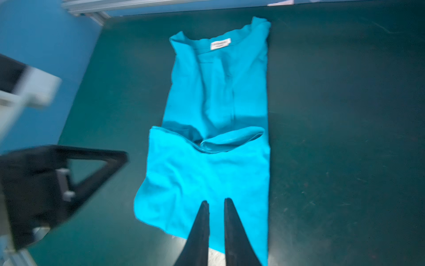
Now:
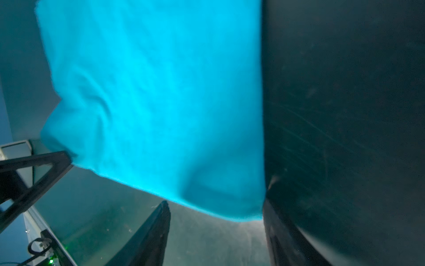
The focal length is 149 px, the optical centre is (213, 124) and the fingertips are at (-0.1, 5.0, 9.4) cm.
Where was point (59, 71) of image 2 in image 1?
[155, 164]
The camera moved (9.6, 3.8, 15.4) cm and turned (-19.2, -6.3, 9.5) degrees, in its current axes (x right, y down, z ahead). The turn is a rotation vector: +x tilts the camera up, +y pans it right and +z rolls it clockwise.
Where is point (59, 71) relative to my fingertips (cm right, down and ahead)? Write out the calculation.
Match in image 1: (155, 164)
Lens distortion: small
With the camera's turn undone = (155, 164) rotated by (19.2, 6.3, -9.5) degrees = (178, 120)
Shift in x = 178 - 59 = 119 px
Pixels from centre = 178 - 213 = -35 px
Depth = (focal length * move right - pixels from centre * move ahead) / shift = (149 * 9.6 - (-35) * 15.4) / 119 = (1430.4 - (-539)) / 119 = 1969.4 / 119 = 16.5 cm
Right of the camera ≈ -17.1 cm
Down from the camera ≈ -5.5 cm
From the fingertips = (right, down, depth) - fingertips = (-17.1, -5.5, 16.5) - (-0.1, 5.0, 9.4) = (-17.0, -10.5, 7.1) cm
Would closing now pinch that exact spot? no
